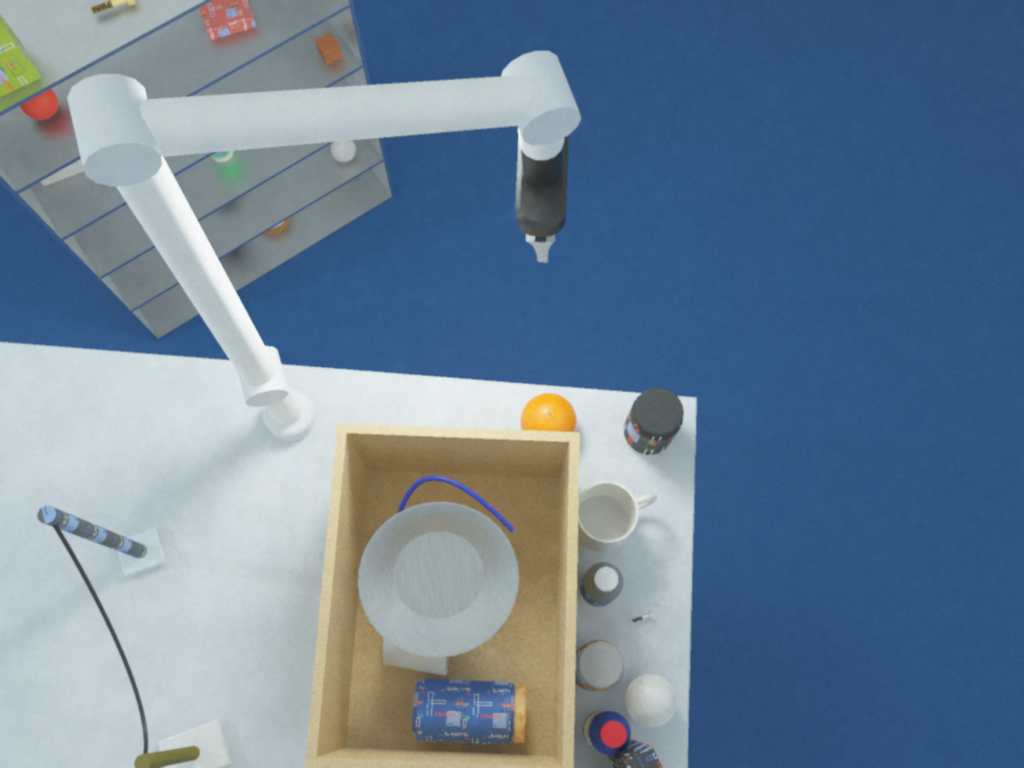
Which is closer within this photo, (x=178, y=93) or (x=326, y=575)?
(x=326, y=575)

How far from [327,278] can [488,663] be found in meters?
1.276

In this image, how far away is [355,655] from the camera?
134.9cm

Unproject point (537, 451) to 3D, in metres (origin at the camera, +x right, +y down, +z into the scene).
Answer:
(0.033, 0.087, 1.274)

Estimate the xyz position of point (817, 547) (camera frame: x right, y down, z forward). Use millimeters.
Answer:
(678, 363, 2193)

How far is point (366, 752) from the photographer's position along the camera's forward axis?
4.039 feet

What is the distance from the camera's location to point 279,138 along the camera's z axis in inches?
30.19

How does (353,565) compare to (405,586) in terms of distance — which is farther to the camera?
(353,565)

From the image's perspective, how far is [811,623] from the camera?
7.034 ft

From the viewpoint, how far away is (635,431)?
1365 millimetres

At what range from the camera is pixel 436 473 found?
1.426 meters

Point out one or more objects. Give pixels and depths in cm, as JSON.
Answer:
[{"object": "mug", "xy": [608, 515], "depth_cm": 140.9}, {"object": "jar", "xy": [469, 711], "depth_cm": 125.5}]

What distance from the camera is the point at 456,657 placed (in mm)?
1350

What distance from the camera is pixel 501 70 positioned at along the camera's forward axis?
2554mm

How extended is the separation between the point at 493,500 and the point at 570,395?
195 millimetres

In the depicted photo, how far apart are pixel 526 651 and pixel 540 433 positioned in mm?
332

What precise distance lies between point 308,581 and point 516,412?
381 millimetres

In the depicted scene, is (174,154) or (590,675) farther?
(590,675)
